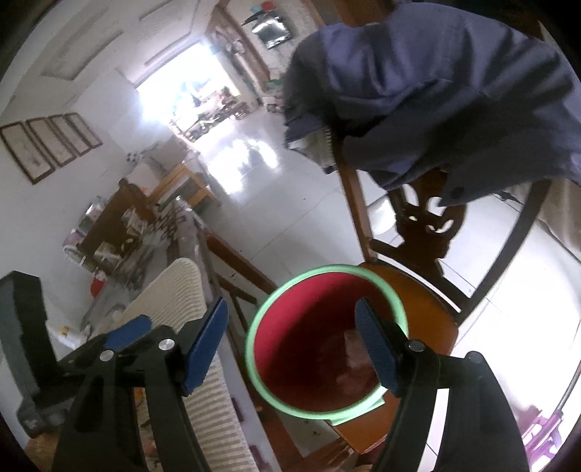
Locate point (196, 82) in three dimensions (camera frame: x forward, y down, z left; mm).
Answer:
(3782, -3733, 2154)

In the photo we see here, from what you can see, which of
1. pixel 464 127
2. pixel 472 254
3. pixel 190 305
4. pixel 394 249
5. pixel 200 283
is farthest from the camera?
pixel 472 254

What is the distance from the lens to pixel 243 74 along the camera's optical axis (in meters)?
3.686

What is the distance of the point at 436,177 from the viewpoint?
0.276 metres

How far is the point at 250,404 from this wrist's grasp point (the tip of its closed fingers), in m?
0.210

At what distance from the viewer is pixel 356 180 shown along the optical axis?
18.15 inches

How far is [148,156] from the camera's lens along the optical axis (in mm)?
2763

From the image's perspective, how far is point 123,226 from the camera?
2.394 feet

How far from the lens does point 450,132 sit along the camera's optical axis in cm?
16.9

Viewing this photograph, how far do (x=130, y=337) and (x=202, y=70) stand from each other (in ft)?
18.583

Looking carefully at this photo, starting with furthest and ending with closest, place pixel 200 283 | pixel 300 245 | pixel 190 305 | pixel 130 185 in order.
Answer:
1. pixel 300 245
2. pixel 130 185
3. pixel 200 283
4. pixel 190 305

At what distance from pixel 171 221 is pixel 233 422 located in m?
0.599

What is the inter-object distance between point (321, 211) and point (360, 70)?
1.257 meters

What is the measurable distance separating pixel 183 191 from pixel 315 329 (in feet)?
6.758

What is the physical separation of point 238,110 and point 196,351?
5255 mm

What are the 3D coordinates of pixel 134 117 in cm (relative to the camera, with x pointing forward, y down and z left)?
(243.8, -201.5, 246.5)

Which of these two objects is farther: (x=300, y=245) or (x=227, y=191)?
(x=227, y=191)

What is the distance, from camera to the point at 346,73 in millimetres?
203

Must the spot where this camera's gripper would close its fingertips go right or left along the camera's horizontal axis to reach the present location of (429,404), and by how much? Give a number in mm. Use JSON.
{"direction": "right", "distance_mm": 41}

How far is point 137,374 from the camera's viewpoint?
0.056 m

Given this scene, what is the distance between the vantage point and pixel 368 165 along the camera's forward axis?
0.327 meters

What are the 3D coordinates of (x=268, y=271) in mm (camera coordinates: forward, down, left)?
(1356, 164, 136)

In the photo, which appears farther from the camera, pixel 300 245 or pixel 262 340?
pixel 300 245

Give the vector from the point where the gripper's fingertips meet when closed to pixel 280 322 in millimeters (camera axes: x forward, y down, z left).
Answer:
(277, 111, 21)

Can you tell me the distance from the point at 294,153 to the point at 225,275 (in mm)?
1377

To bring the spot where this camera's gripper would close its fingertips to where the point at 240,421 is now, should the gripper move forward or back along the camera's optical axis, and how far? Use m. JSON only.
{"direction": "forward", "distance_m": 0.070}
